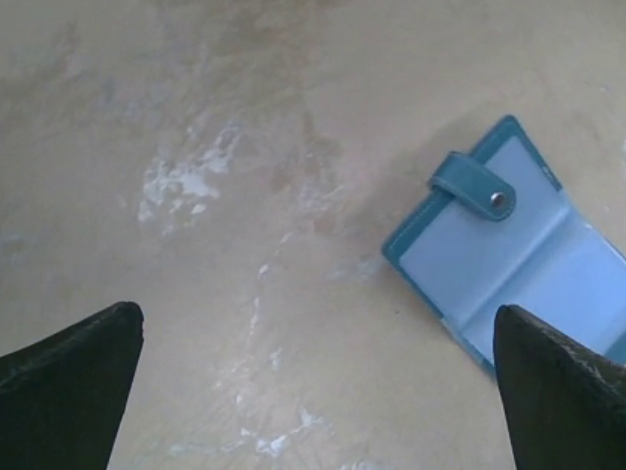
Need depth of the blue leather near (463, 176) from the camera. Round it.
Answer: The range from the camera to the blue leather near (463, 176) is 31 centimeters.
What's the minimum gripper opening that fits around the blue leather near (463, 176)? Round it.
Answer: To grasp the blue leather near (463, 176), the gripper must open about 2 centimeters.
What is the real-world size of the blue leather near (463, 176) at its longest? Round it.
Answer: End to end, the blue leather near (463, 176) spans about 5 centimeters.
